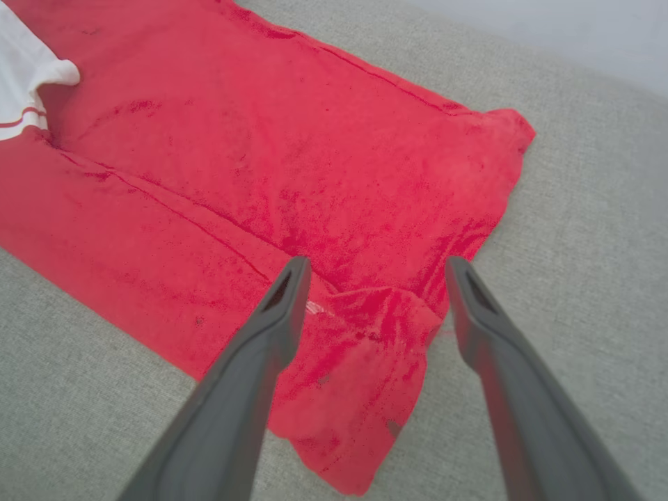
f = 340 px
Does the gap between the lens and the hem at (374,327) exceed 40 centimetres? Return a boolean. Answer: False
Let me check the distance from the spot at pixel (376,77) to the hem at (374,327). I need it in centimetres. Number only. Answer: 18.9
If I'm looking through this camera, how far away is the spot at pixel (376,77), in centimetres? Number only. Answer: 25.5
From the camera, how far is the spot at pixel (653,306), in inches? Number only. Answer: 7.2
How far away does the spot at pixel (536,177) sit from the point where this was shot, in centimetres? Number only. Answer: 21.8
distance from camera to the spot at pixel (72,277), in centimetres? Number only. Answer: 20.6
